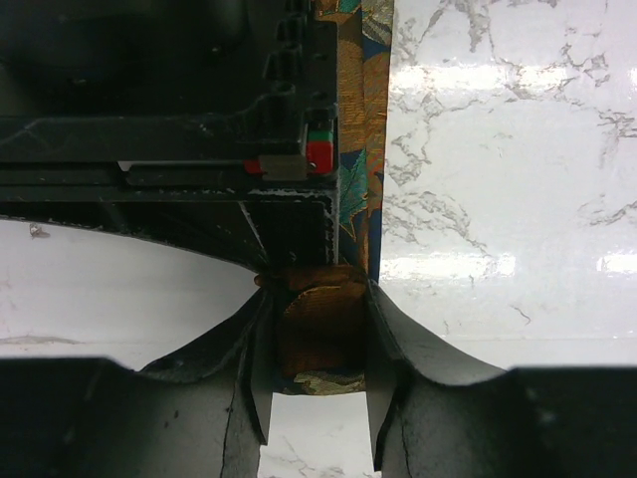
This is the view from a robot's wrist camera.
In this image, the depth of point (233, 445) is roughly 7.3 cm.
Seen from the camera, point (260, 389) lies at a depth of 10.2 cm.
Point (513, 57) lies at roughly 15.7 cm from the camera.
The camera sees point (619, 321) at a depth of 18.5 cm.
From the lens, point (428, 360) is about 7.7 cm away.
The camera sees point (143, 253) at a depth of 17.5 cm.
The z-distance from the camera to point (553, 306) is 18.3 cm.
